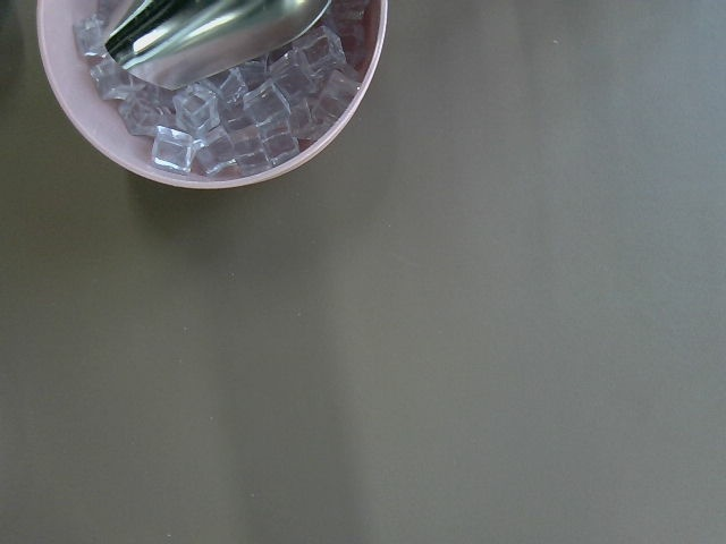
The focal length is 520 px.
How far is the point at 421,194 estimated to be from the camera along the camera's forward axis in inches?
14.91

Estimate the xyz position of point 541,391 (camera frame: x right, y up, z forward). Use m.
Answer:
(0.127, -0.087, 0.376)

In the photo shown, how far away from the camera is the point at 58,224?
0.395 m

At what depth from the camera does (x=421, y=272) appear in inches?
14.95

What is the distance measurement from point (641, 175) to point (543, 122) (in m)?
0.077

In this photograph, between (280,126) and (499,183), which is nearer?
(280,126)

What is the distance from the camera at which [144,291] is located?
39.2 cm

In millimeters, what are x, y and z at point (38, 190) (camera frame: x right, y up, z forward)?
(-246, 60, 395)

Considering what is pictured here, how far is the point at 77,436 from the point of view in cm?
39.7

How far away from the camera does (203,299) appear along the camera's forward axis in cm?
39.0

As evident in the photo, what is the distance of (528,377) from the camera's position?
0.376 m

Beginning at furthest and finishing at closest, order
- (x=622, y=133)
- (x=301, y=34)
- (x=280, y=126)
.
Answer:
(x=622, y=133) > (x=280, y=126) > (x=301, y=34)

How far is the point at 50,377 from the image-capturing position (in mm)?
397

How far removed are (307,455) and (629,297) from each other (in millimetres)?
258

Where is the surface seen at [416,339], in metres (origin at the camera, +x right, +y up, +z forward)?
(0.038, -0.050, 0.381)

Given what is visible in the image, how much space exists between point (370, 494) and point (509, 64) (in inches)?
12.89

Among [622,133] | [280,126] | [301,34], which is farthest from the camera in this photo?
[622,133]

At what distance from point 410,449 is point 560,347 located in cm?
13.1

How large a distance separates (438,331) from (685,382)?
0.581ft

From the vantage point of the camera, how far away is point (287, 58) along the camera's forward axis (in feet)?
1.069

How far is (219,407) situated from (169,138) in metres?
0.195

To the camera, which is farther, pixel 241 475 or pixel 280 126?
pixel 241 475
